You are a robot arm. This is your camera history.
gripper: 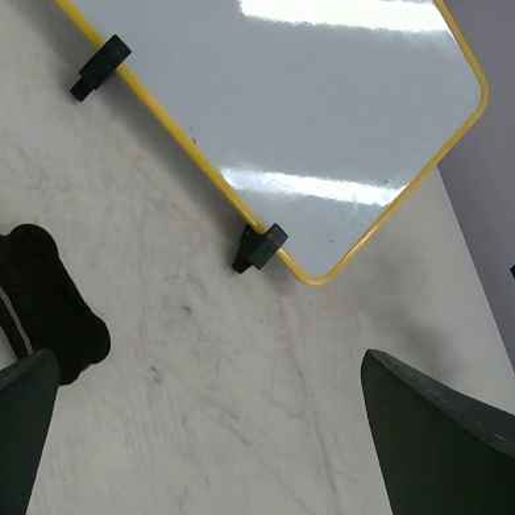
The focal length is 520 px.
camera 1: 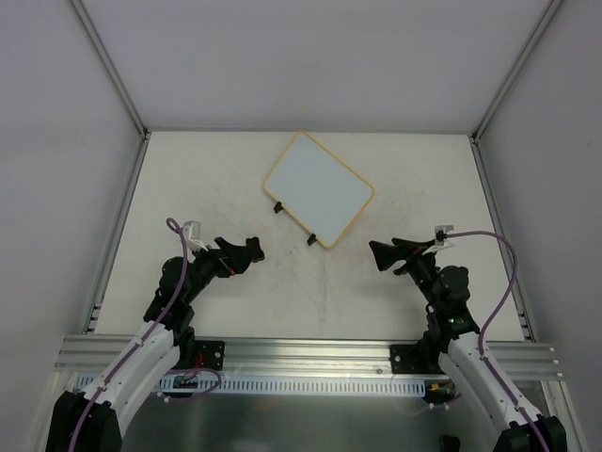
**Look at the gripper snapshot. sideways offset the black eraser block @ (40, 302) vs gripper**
left by 2.8 in

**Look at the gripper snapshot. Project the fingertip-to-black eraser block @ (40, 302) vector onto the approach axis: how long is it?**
approx. 2.3 in

